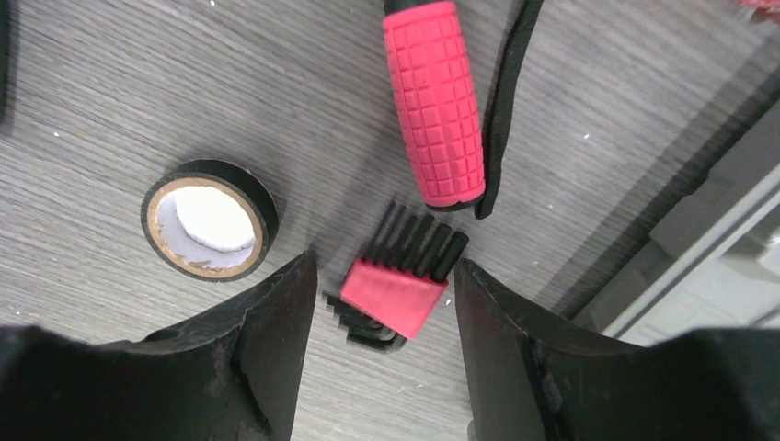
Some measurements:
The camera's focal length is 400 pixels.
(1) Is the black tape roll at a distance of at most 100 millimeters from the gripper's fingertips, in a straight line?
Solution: Yes.
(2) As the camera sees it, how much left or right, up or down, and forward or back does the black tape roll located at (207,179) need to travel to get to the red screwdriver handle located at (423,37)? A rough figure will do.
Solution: Right by 65 millimeters, up by 32 millimeters, back by 26 millimeters.
